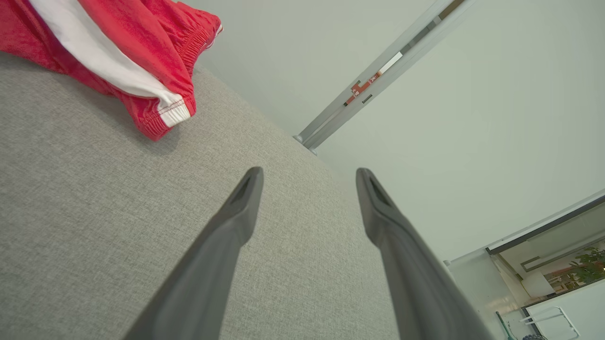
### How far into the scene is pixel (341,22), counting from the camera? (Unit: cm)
59.2

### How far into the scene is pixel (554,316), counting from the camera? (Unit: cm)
261.6

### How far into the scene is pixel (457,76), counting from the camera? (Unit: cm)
64.2

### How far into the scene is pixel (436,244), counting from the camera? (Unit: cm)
106.6

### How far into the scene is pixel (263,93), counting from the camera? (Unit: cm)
71.3

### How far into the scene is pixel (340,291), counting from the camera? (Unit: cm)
27.5

